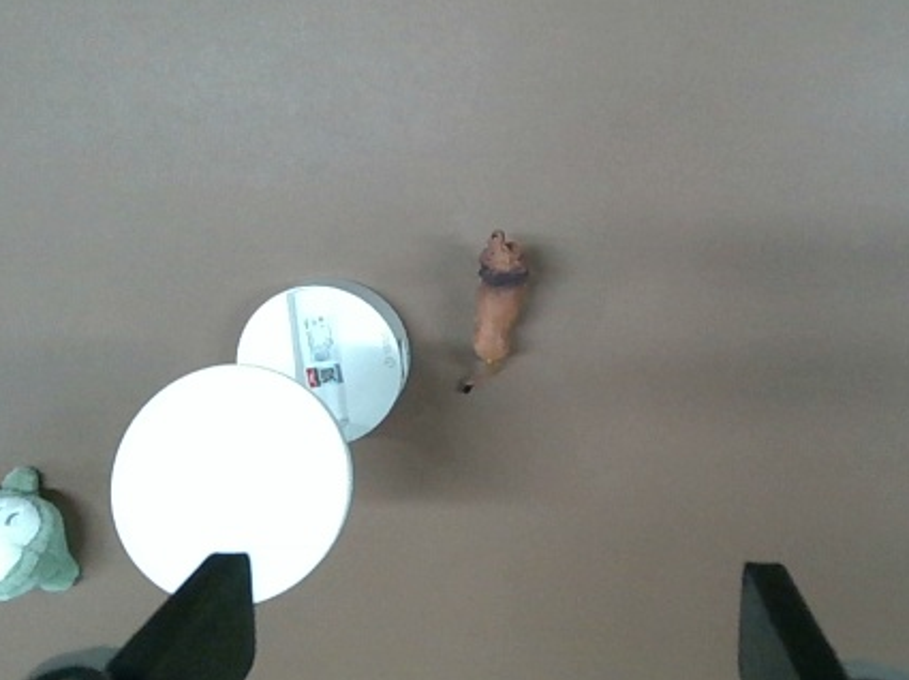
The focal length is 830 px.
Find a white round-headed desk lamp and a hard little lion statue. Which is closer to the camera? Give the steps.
White round-headed desk lamp: pixel (232, 462), depth ≈ 40.8 cm
Hard little lion statue: pixel (503, 287), depth ≈ 54.7 cm
Comparison: 40.8 < 54.7
Answer: white round-headed desk lamp
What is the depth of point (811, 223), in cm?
60.9
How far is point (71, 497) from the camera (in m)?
0.640
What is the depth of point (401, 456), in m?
0.637
